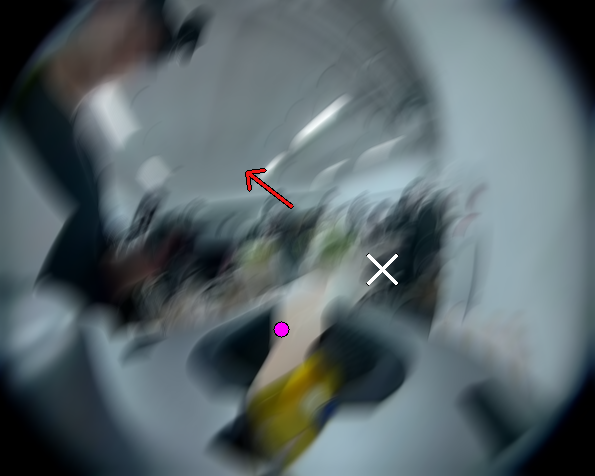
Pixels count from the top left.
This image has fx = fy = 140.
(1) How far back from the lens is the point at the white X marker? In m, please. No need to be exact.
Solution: Approximately 1.3 m
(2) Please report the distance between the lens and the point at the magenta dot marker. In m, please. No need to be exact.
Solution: Approximately 0.4 m
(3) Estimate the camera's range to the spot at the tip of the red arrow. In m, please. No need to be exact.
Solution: Approximately 5.0 m
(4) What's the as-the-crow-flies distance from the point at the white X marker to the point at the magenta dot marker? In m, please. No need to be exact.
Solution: Approximately 1.3 m
